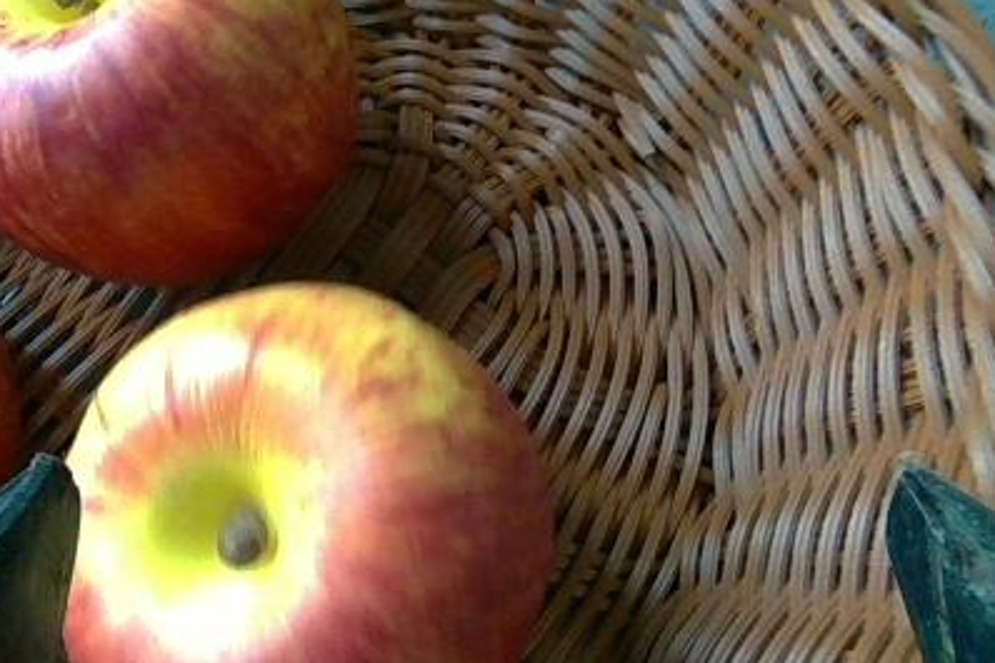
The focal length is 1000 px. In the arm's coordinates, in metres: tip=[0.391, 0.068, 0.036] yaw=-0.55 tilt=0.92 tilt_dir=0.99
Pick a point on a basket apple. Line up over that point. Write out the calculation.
Basket apple: pixel (138, 88)
Going straight down, the gripper lands at: (447, 523)
Offset right in the image ≈ -0.044 m
Offset up in the image ≈ 0.064 m
Image right, in the arm's axes = (cos(yaw), sin(yaw)) = (cos(-0.55), sin(-0.55)) = (0.853, -0.523)
Image up, in the arm's axes = (-sin(yaw), cos(yaw)) = (0.523, 0.853)
Move = offset right × image right + offset up × image up = -0.044 × (0.853, -0.523) + 0.064 × (0.523, 0.853) = (-0.004, 0.078) m
Goal = tip + move = (0.391, 0.068) + (-0.004, 0.078) = (0.387, 0.146) m
Length of the move = √((-0.004)² + 0.078²) = 0.078 m
Already lined up (within 0.02 m)? 0.078 ≥ 0.02, so no
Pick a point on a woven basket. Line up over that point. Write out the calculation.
Woven basket: pixel (698, 158)
Going straight down, the gripper lands at: (447, 523)
Offset right in the image ≈ 0.060 m
Offset up in the image ≈ 0.085 m
Image right, in the arm's axes = (cos(yaw), sin(yaw)) = (cos(-0.55), sin(-0.55)) = (0.853, -0.523)
Image up, in the arm's axes = (-sin(yaw), cos(yaw)) = (0.523, 0.853)
Move = offset right × image right + offset up × image up = 0.060 × (0.853, -0.523) + 0.085 × (0.523, 0.853) = (0.096, 0.041) m
Goal = tip + move = (0.391, 0.068) + (0.096, 0.041) = (0.487, 0.109) m
Length of the move = √(0.096² + 0.041²) = 0.104 m
Already lined up (within 0.02 m)? 0.104 ≥ 0.02, so no
